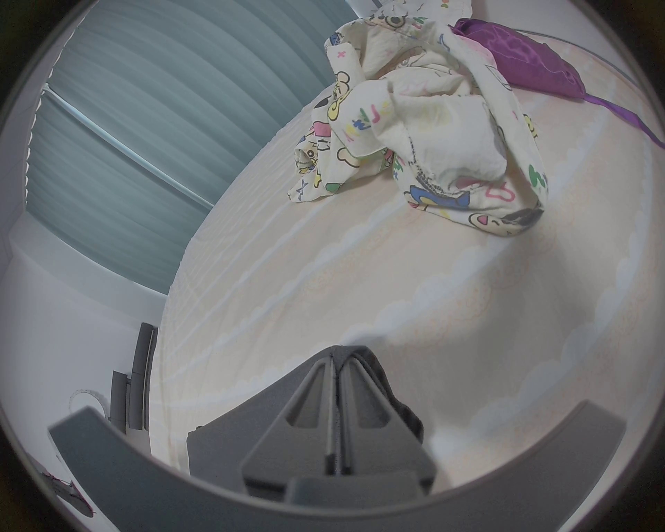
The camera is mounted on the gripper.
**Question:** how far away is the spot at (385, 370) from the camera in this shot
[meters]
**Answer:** 0.10 meters

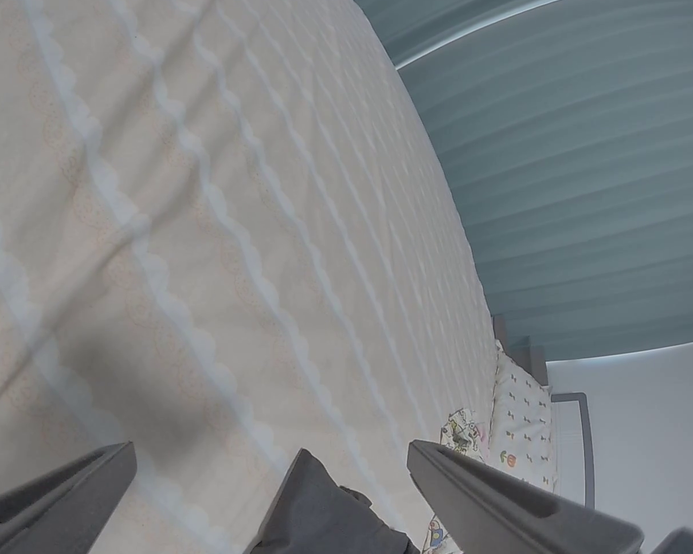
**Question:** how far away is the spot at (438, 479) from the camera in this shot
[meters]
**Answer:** 0.08 meters

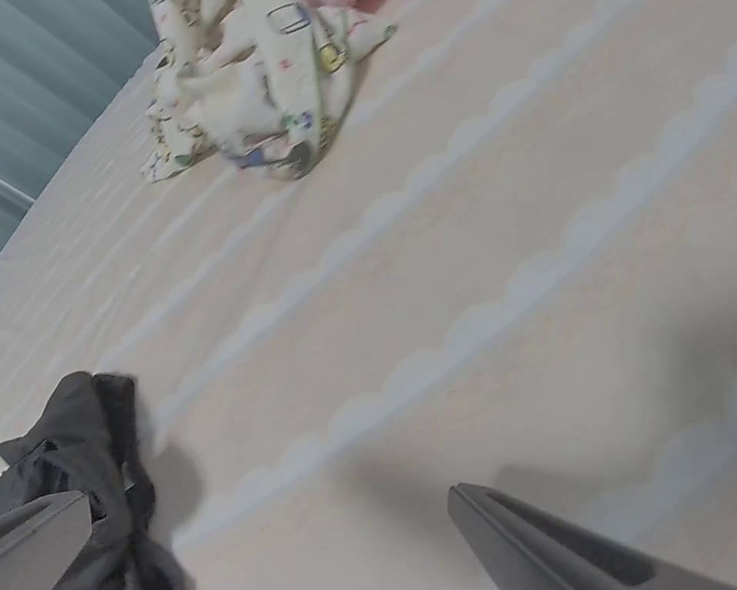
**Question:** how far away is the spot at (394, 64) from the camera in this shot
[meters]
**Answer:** 0.25 meters

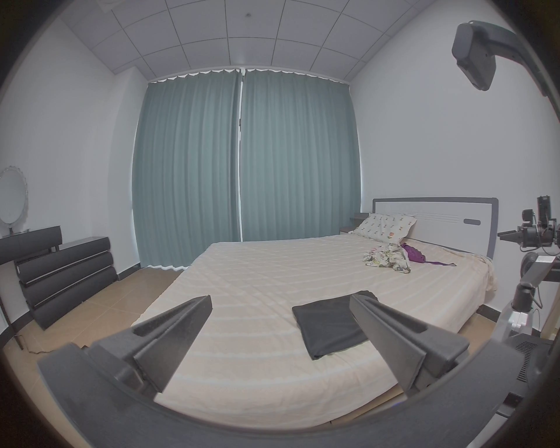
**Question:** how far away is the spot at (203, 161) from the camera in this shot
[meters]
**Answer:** 1.72 meters

